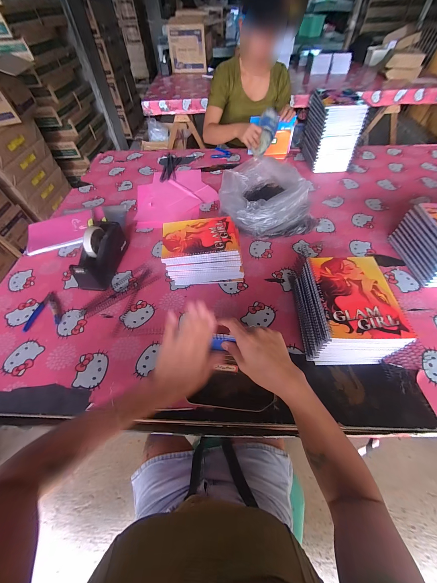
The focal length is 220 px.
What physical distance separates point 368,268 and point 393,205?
54.9cm

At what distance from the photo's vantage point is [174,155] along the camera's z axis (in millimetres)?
1119

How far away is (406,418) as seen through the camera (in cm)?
43.1

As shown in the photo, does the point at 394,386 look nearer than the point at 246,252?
Yes

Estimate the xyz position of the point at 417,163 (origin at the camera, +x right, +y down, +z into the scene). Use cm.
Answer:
(90.2, -57.9, 99.5)

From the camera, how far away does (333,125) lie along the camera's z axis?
0.852 meters

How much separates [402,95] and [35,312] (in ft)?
9.192

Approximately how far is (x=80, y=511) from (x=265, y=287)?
4.510ft

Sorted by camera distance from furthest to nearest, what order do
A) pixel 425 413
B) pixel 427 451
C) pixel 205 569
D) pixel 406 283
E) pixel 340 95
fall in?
pixel 427 451, pixel 340 95, pixel 406 283, pixel 425 413, pixel 205 569

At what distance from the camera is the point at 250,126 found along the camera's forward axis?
0.929 meters

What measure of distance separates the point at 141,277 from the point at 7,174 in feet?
6.535

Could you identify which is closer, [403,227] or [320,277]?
[320,277]

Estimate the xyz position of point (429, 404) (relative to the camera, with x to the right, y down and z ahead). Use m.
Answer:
(0.432, 0.231, 0.448)

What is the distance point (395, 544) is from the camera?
26.8cm

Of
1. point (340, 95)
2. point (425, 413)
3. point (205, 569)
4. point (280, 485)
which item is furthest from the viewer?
point (340, 95)

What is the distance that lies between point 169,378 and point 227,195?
0.561 metres

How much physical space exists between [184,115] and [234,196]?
1706 millimetres

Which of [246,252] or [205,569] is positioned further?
[246,252]

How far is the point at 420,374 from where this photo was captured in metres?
0.479

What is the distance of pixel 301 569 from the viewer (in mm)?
205

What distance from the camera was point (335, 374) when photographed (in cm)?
48.7

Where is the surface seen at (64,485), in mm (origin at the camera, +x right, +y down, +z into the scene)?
(-757, 953, 1078)

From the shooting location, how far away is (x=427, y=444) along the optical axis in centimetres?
109.5
